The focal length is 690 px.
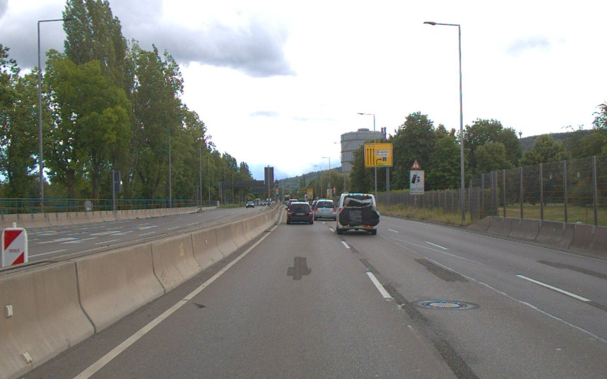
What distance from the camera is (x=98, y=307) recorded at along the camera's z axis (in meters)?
8.41

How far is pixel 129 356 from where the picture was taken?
689 cm

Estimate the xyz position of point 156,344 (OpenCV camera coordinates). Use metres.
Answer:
(-1.58, 1.59, 7.48)

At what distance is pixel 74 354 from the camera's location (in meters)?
6.90

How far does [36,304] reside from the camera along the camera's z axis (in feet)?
22.0

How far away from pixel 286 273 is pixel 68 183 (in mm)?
47861

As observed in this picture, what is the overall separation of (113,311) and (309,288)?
172 inches

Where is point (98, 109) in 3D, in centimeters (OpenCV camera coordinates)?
(-1671, -621, 5726)

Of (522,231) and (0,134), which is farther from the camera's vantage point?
(0,134)

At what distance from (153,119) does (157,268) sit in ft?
212

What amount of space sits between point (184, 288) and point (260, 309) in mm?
2748

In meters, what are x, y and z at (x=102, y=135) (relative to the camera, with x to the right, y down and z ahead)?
(-15.97, -4.07, 56.04)

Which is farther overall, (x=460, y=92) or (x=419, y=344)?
(x=460, y=92)

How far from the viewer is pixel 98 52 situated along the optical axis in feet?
204

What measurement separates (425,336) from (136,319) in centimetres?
375

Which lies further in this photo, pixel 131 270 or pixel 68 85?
pixel 68 85

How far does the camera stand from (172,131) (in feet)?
260

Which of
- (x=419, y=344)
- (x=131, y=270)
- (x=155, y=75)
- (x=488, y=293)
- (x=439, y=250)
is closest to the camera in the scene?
(x=419, y=344)

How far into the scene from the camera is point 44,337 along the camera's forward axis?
6690 millimetres

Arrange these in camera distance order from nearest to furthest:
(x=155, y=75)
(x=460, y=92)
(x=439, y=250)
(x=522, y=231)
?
(x=439, y=250), (x=522, y=231), (x=460, y=92), (x=155, y=75)

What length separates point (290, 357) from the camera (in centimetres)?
691

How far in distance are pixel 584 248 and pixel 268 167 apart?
34836 millimetres

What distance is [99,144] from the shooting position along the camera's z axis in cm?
5849
